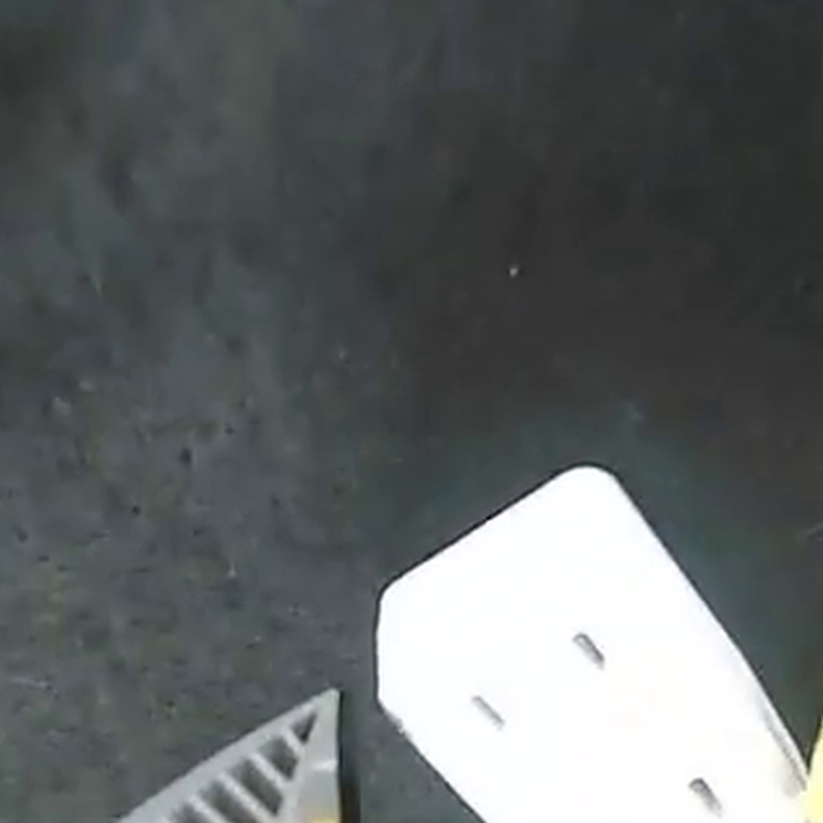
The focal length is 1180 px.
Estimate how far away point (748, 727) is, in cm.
11.7
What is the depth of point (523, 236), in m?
0.114
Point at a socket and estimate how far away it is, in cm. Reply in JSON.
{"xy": [599, 709], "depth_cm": 11.5}
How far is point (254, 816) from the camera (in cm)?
10.8
